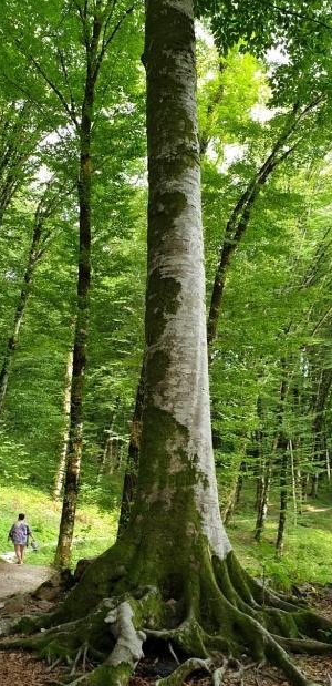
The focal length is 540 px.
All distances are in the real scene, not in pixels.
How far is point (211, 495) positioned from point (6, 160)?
11.0 m

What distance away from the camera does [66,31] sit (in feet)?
31.8

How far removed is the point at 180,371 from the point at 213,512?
109 cm

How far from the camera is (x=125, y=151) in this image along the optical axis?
32.7ft

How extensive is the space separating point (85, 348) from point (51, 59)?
543cm

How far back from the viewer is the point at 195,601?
12.3ft

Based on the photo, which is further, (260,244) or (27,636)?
(260,244)

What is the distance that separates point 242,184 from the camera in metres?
10.3

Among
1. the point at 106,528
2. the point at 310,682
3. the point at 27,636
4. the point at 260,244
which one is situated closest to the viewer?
the point at 310,682

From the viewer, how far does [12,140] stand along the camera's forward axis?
1184 cm

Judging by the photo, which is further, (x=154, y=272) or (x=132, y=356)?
(x=132, y=356)

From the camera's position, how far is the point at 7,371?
1403cm

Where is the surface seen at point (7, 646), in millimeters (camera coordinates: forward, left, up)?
(3886, 1137, -2170)

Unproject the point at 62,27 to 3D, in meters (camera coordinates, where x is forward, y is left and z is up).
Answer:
(9.73, 1.89, 5.77)

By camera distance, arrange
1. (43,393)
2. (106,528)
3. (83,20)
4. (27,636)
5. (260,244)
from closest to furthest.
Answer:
1. (27,636)
2. (83,20)
3. (260,244)
4. (43,393)
5. (106,528)

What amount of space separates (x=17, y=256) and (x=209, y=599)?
15.8 metres

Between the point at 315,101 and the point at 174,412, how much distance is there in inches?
317

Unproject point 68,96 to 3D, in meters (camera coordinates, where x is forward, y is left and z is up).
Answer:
(10.08, 1.85, 4.65)

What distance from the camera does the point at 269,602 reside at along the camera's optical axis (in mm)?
4509

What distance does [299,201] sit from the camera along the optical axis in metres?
9.89

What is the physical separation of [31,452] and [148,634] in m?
16.5

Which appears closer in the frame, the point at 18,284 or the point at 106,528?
the point at 18,284

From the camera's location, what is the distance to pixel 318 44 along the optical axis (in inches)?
251
